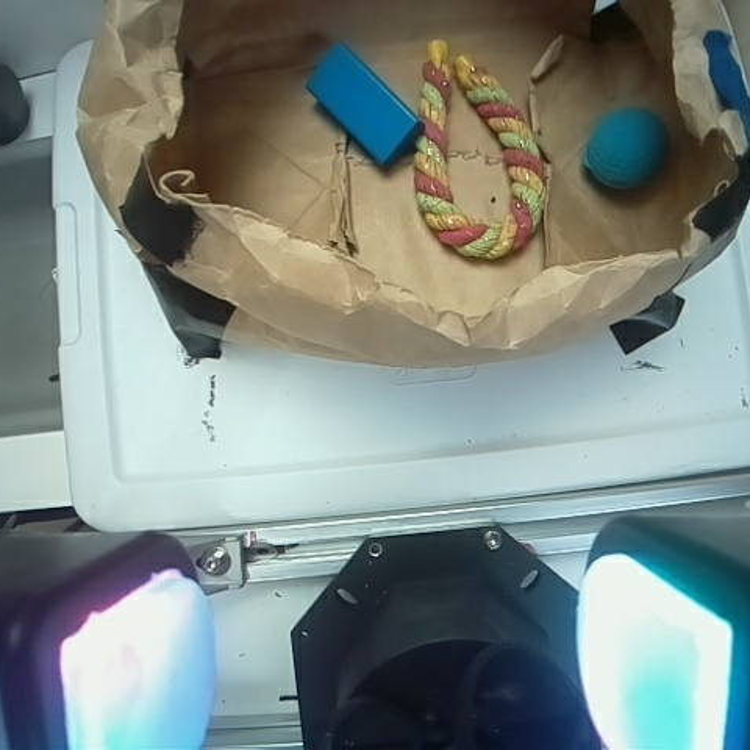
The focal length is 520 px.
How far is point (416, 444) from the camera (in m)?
0.270
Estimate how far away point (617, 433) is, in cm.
26.7
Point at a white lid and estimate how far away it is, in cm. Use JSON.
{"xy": [417, 424], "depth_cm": 27.1}
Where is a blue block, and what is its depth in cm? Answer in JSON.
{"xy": [363, 102], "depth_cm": 26.0}
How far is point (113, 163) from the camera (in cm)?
17.1
